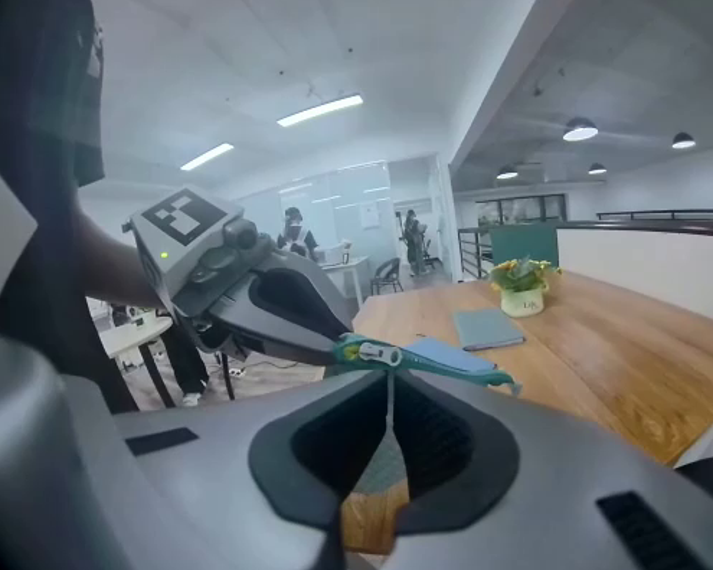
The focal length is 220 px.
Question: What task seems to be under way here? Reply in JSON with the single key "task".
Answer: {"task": "handling a zipped teal item with two grippers"}

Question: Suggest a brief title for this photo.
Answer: Two grippers in a bright office

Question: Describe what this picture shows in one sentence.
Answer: Two grey grippers meet at a teal item with a zipper beside a wooden table holding a notebook and a pot of yellow flowers, with people in the office behind.

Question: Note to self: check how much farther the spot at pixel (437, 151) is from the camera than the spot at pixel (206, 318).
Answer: 273 centimetres

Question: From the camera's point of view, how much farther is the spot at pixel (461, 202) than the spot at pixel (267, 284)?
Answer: 381 centimetres

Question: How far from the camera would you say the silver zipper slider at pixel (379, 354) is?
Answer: 13 centimetres

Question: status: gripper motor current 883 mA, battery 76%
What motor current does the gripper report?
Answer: The gripper reports a motor current of 883 mA.

